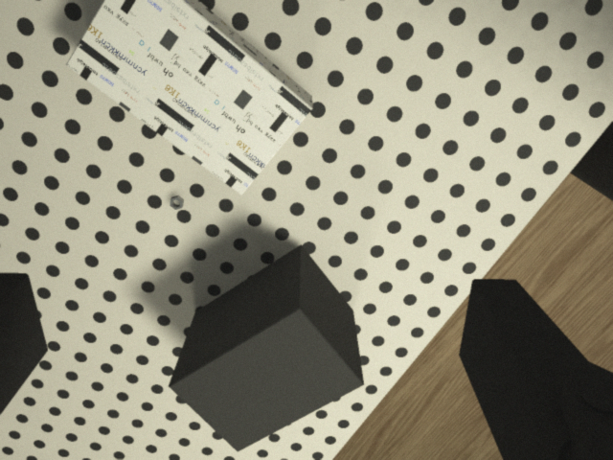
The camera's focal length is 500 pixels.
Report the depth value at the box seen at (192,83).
~31.4cm
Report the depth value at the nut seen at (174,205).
~39.6cm
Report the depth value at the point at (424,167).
~38.5cm
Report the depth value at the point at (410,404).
~171.8cm
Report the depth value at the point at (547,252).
~147.1cm
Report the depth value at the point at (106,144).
~37.9cm
